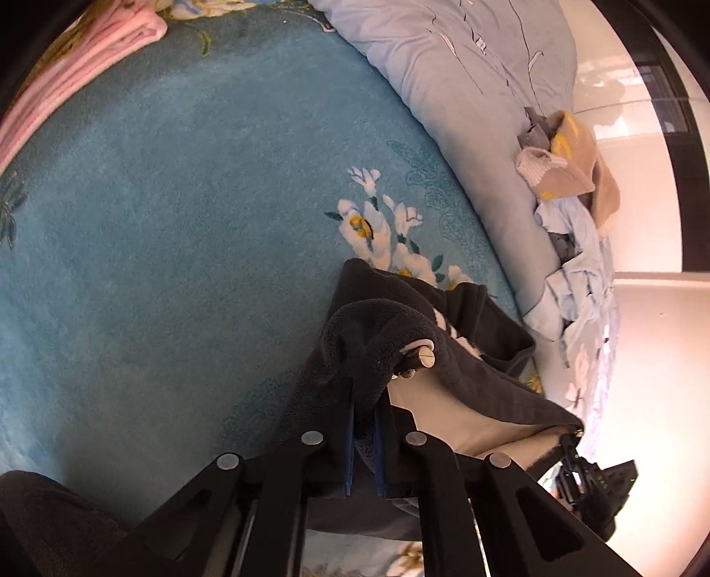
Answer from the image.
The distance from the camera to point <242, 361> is 17.8 centimeters.
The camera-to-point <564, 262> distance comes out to 37.4 centimeters.
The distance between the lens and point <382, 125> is 23.0 centimeters.
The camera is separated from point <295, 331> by 19.9 centimeters.
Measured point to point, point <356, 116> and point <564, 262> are 40.8 centimeters apart.
